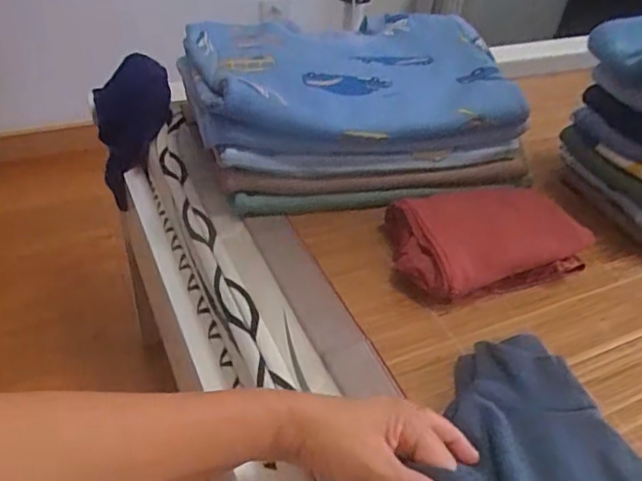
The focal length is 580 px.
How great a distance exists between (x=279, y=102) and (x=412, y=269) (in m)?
0.21

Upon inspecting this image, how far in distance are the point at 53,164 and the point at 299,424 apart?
1.17 metres

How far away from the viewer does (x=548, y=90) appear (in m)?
0.98

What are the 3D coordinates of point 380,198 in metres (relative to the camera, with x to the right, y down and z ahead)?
(0.065, -0.046, 0.639)

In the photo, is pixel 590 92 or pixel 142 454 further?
pixel 590 92

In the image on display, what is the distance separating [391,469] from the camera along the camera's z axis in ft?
1.10

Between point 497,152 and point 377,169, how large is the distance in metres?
0.14

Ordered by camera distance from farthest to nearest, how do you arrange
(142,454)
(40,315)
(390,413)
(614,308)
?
(40,315)
(614,308)
(390,413)
(142,454)

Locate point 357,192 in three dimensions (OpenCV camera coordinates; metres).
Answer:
(0.040, -0.052, 0.631)

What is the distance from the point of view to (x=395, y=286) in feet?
1.80

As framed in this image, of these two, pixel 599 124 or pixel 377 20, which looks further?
pixel 377 20

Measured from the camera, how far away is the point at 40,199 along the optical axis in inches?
50.48

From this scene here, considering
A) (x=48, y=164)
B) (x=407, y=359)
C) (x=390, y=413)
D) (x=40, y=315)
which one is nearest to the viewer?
(x=390, y=413)

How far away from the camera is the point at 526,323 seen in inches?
20.96

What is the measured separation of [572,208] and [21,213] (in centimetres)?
106.9

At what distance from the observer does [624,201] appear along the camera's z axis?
24.99 inches

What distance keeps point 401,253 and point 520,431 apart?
0.660 feet

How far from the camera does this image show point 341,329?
0.50 m

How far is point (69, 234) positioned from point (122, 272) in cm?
14.9

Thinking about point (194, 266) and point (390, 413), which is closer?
point (390, 413)

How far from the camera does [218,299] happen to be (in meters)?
0.53

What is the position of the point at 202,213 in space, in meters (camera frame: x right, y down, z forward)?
(-0.123, -0.028, 0.599)

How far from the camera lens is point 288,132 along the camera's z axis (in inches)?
22.69
